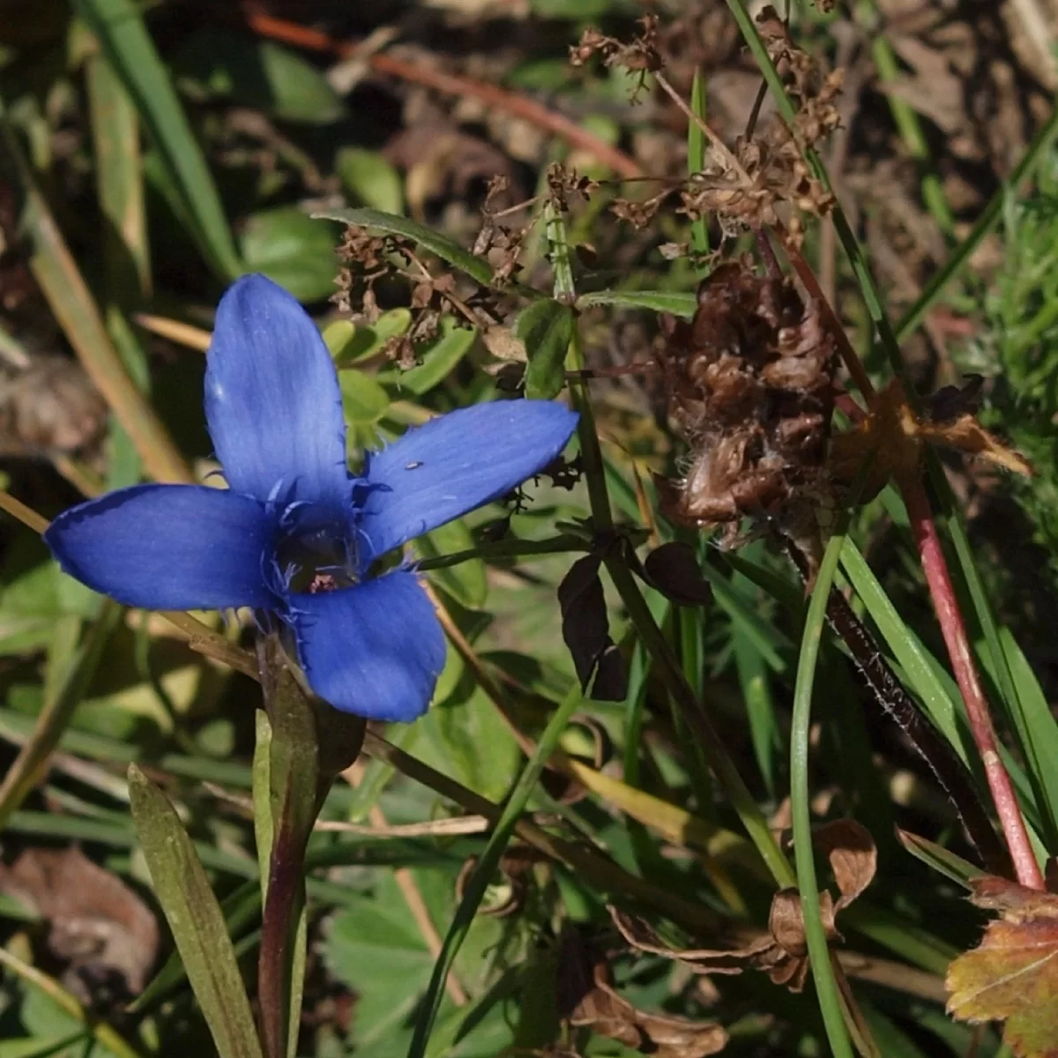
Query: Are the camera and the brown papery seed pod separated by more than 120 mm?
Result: yes
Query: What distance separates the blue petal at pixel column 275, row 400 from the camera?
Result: 160 mm
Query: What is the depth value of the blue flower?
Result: 163 mm
